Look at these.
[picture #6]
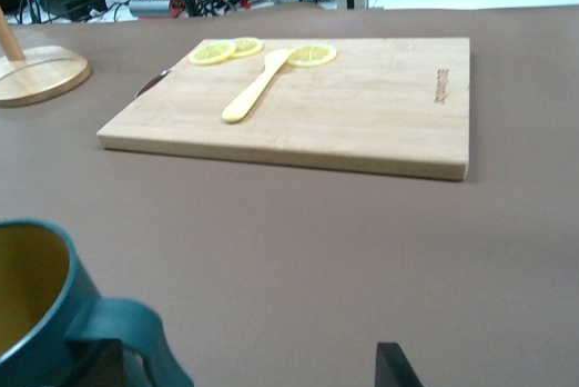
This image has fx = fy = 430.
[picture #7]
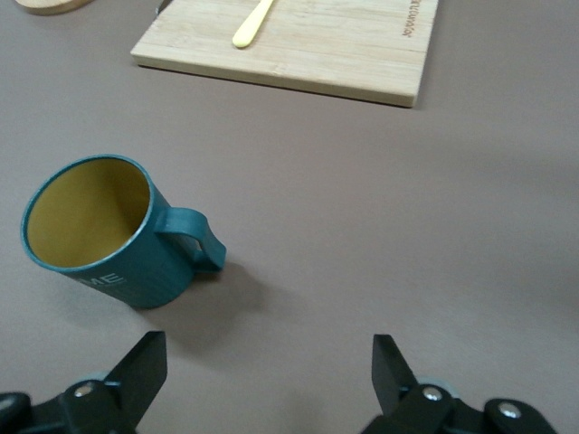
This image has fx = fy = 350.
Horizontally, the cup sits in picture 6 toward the left.
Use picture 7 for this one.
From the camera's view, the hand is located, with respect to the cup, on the right.
